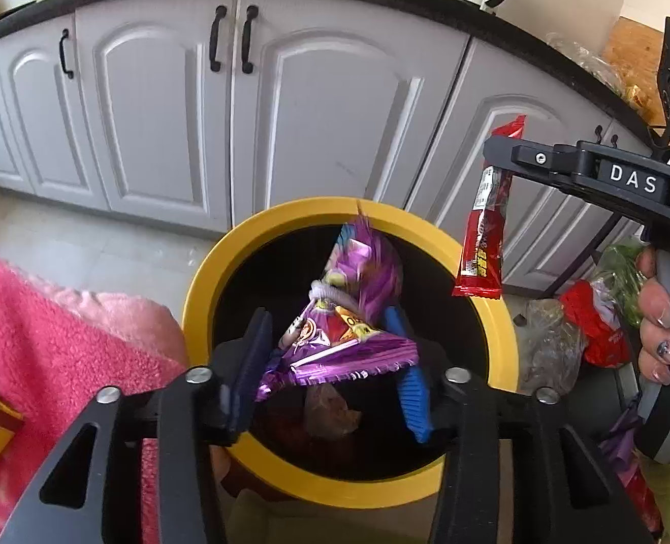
Q1. Depth to the spot at x=440, y=267, please. Answer in a sentence.
A1. Looking through the camera, the spot at x=440, y=267 is about 308 mm away.

Q2. Give me the range from the camera to the spot at x=316, y=248. Answer in a sentence.
A2. The spot at x=316, y=248 lies at roughly 322 mm from the camera.

Q3. Of the spot at x=443, y=378 and the spot at x=137, y=104, which has the smaller depth? Answer in a sentence.
A3. Measured from the camera, the closer of the spot at x=443, y=378 and the spot at x=137, y=104 is the spot at x=443, y=378.

Q4. Say the depth of the spot at x=360, y=79. Answer in a sentence.
A4. The z-distance from the camera to the spot at x=360, y=79 is 458 mm.

Q5. How far does the camera sit from the spot at x=402, y=468? Answer in a sentence.
A5. Along the camera's viewing axis, the spot at x=402, y=468 is 200 mm out.

